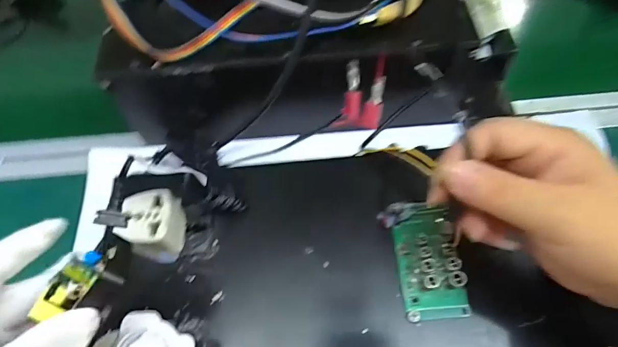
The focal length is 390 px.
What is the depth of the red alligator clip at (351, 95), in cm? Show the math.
Opposite edges: (356, 59), (350, 123)
Physical size: about 3.9 cm
Apparent size = sqrt((356 - 350)^2 + (123 - 59)^2) = 64 px
Distance from the camera = focal length * physical size / apparent size = 390 * 3.9 / 64 = 23.8 cm
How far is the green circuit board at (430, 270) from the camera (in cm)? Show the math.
Opposite edges: (421, 203), (439, 319)
Physical size: about 7.8 cm
Apparent size = sqrt((439 - 421)^2 + (319 - 203)^2) = 117 px
Distance from the camera = focal length * physical size / apparent size = 390 * 7.8 / 117 = 26.0 cm
